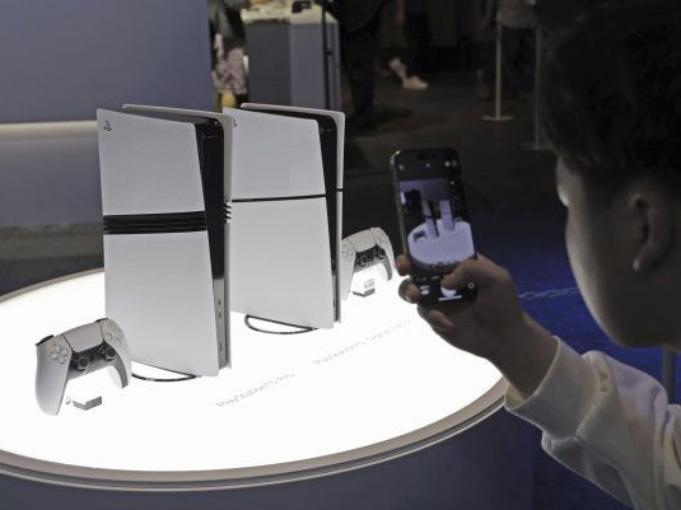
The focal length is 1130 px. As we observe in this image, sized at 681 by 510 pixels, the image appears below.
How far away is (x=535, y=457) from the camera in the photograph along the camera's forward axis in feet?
11.0

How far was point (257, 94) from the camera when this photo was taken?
697 cm

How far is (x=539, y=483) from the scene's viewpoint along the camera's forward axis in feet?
10.4

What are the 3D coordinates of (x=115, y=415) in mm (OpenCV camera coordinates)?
(-420, 299, 2105)

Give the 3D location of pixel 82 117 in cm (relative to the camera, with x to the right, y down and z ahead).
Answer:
(-126, -67, 550)

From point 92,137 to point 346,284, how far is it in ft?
11.0

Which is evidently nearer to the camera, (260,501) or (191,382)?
(260,501)

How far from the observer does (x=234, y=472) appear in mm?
1848

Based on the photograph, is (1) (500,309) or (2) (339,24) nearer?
(1) (500,309)

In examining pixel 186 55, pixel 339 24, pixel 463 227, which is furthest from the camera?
pixel 339 24

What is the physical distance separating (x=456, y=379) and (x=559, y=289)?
2.53 meters

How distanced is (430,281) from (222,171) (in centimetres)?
103

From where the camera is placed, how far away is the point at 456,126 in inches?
309

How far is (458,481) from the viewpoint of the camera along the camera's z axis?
201 cm

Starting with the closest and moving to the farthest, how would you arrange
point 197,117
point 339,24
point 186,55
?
point 197,117
point 186,55
point 339,24

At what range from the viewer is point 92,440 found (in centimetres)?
201

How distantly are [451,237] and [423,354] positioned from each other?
936 millimetres

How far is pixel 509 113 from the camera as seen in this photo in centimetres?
833

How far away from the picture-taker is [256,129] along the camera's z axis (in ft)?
7.99

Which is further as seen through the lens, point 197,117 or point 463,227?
point 197,117

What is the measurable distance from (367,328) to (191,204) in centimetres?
56

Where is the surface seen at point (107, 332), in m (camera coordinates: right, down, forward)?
(-0.44, 0.15, 2.14)

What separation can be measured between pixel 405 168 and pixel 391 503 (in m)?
0.65
